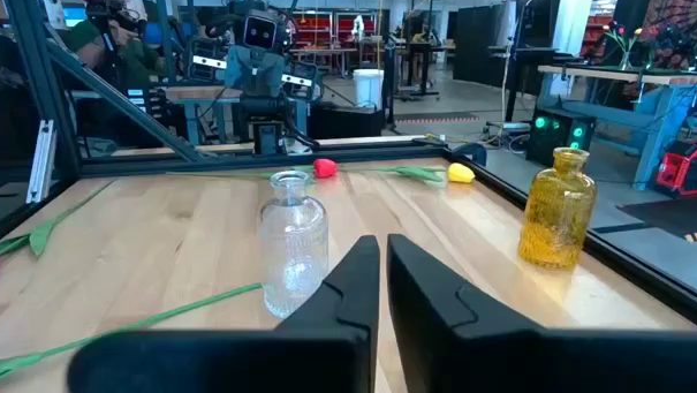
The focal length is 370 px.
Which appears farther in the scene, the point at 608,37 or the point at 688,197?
the point at 608,37

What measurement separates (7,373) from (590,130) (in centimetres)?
369.2

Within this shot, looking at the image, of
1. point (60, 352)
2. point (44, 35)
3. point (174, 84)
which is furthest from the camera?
point (174, 84)

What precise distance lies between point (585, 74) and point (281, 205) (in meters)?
3.509

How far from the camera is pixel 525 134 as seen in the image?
12.498ft

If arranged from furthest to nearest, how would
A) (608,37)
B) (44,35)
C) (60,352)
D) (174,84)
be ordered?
(608,37)
(174,84)
(44,35)
(60,352)

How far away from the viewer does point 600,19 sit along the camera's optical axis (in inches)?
156.02

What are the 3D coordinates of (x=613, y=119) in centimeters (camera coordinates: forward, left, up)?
(295.4, -208.8, 60.9)

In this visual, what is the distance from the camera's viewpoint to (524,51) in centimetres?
360.4

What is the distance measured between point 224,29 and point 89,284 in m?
0.394

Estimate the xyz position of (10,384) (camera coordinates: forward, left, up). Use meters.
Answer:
(0.266, 0.247, -0.138)

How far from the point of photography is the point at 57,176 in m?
0.640

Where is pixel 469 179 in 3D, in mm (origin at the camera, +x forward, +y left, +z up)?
(653, -210, 30)

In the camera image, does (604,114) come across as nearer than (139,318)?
No

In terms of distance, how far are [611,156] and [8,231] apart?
13.051 ft

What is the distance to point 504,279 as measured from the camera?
15.55 inches

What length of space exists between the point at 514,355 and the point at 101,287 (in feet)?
1.421

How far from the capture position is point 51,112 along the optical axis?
2.021 feet

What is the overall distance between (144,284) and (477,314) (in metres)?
0.400

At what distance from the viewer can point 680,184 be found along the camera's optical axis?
2.701 m

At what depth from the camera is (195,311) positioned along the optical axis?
1.124 feet

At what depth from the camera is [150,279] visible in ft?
1.266

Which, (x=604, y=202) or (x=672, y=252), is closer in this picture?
(x=672, y=252)
